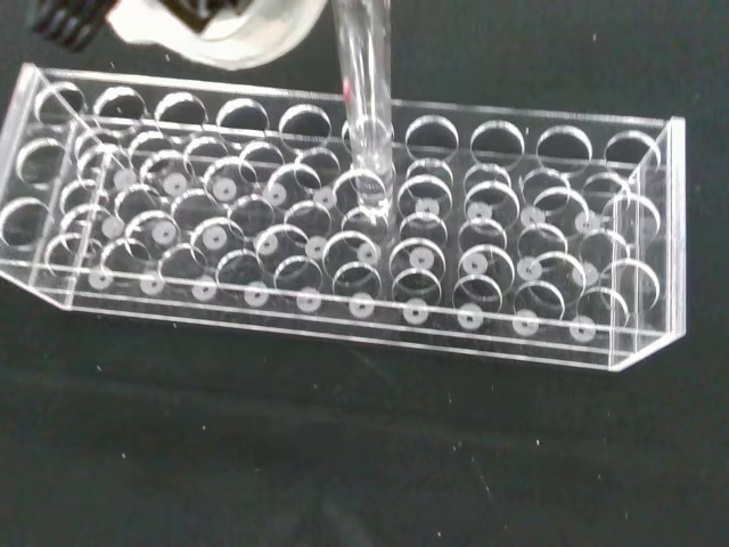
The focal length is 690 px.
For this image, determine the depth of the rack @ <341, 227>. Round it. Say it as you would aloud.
Thirteen inches.

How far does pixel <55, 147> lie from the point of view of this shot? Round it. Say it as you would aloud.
Twelve inches.

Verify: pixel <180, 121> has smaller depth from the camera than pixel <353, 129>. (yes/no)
No.

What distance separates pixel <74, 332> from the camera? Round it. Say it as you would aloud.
Twelve inches.

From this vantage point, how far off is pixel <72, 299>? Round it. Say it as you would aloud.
Twelve inches.

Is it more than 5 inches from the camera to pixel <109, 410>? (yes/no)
Yes.

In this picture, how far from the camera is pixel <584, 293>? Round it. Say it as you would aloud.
Twelve inches.

